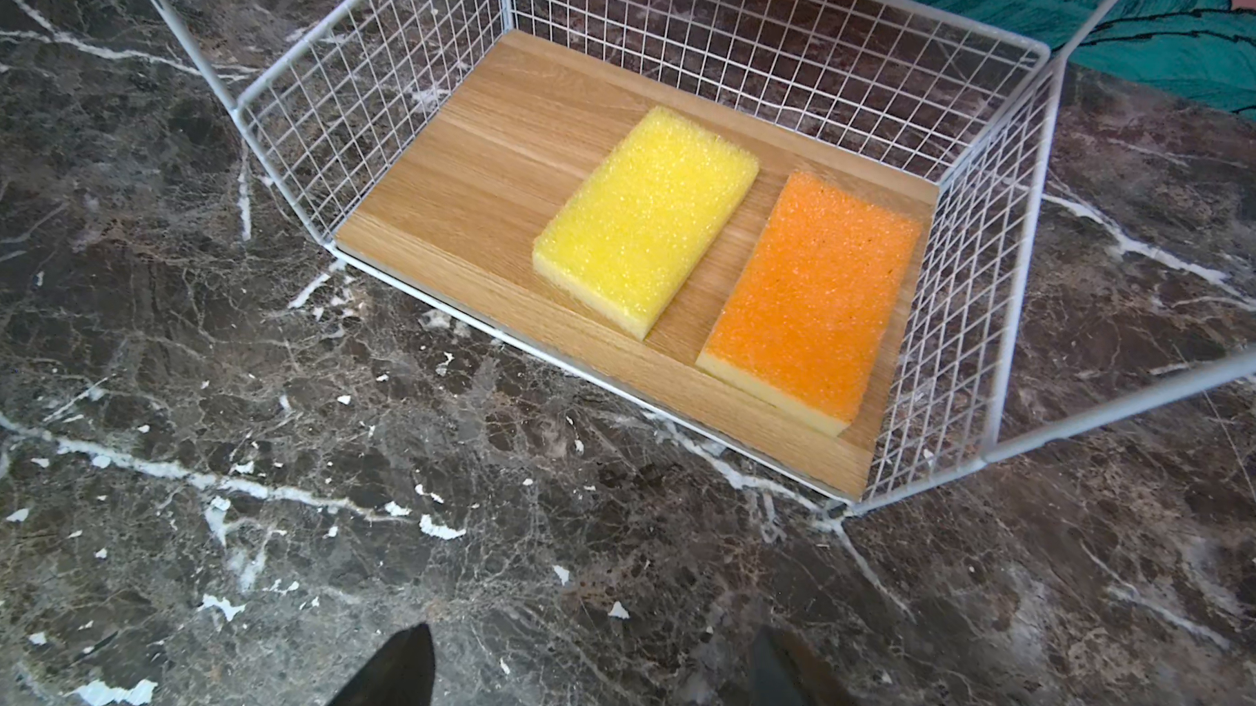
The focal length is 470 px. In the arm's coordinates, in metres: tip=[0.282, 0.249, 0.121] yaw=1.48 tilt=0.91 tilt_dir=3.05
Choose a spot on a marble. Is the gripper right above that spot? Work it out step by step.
Marble: at (297, 471)
Spot straight below the gripper: (583, 639)
Error right in the picture: about -0.135 m
Error up in the picture: about 0.067 m
Picture right, in the arm's axes = (cos(yaw), sin(yaw)) = (cos(1.48), sin(1.48)) = (0.091, 0.996)
Picture up, in the arm's axes = (-sin(yaw), cos(yaw)) = (-0.996, 0.091)
Move = error right * picture right + error up * picture up = -0.135 * (0.091, 0.996) + 0.067 * (-0.996, 0.091) = (-0.079, -0.128) m
New position = tip + move = (0.282, 0.249) + (-0.079, -0.128) = (0.203, 0.121) m
Distance to move = sqrt((-0.079)^2 + (-0.128)^2) = 0.150 m
Lined up (within 0.02 m)? 0.150 >= 0.02, so no
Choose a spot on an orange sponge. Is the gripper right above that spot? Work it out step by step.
Orange sponge: at (803, 322)
Spot straight below the gripper: (583, 639)
Error right in the picture: about 0.102 m
Error up in the picture: about 0.123 m
Picture right, in the arm's axes = (cos(yaw), sin(yaw)) = (cos(1.48), sin(1.48)) = (0.091, 0.996)
Picture up, in the arm's axes = (-sin(yaw), cos(yaw)) = (-0.996, 0.091)
Move = error right * picture right + error up * picture up = 0.102 * (0.091, 0.996) + 0.123 * (-0.996, 0.091) = (-0.113, 0.113) m
New position = tip + move = (0.282, 0.249) + (-0.113, 0.113) = (0.169, 0.362) m
Distance to move = sqrt((-0.113)^2 + 0.113^2) = 0.160 m
Lined up (within 0.02 m)? 0.160 >= 0.02, so no
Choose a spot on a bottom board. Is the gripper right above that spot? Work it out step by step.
Bottom board: at (449, 222)
Spot straight below the gripper: (583, 639)
Error right in the picture: about -0.074 m
Error up in the picture: about 0.193 m
Picture right, in the arm's axes = (cos(yaw), sin(yaw)) = (cos(1.48), sin(1.48)) = (0.091, 0.996)
Picture up, in the arm's axes = (-sin(yaw), cos(yaw)) = (-0.996, 0.091)
Move = error right * picture right + error up * picture up = -0.074 * (0.091, 0.996) + 0.193 * (-0.996, 0.091) = (-0.199, -0.056) m
New position = tip + move = (0.282, 0.249) + (-0.199, -0.056) = (0.083, 0.193) m
Distance to move = sqrt((-0.199)^2 + (-0.056)^2) = 0.207 m
Lined up (within 0.02 m)? 0.207 >= 0.02, so no
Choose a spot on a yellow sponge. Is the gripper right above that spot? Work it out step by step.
Yellow sponge: at (623, 245)
Spot straight below the gripper: (583, 639)
Error right in the picture: about 0.020 m
Error up in the picture: about 0.163 m
Picture right, in the arm's axes = (cos(yaw), sin(yaw)) = (cos(1.48), sin(1.48)) = (0.091, 0.996)
Picture up, in the arm's axes = (-sin(yaw), cos(yaw)) = (-0.996, 0.091)
Move = error right * picture right + error up * picture up = 0.020 * (0.091, 0.996) + 0.163 * (-0.996, 0.091) = (-0.161, 0.035) m
New position = tip + move = (0.282, 0.249) + (-0.161, 0.035) = (0.121, 0.284) m
Distance to move = sqrt((-0.161)^2 + 0.035^2) = 0.165 m
Lined up (within 0.02 m)? 0.165 >= 0.02, so no
